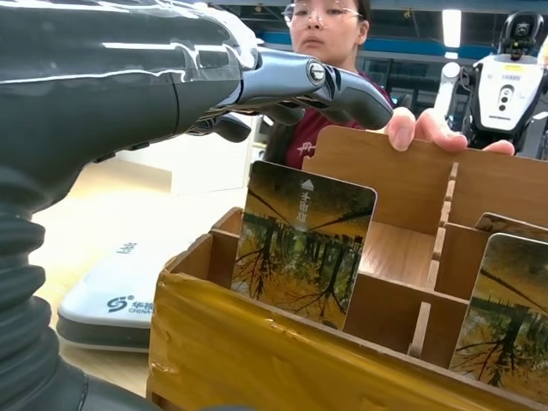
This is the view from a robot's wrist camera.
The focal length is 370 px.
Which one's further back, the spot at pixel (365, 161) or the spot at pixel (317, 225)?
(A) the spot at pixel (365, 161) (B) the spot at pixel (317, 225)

(A) the spot at pixel (365, 161)

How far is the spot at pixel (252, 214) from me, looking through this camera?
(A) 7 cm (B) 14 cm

(B) 14 cm

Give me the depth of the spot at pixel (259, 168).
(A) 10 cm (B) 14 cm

(B) 14 cm

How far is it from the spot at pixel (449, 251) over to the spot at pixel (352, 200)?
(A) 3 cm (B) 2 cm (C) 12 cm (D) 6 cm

(D) 6 cm

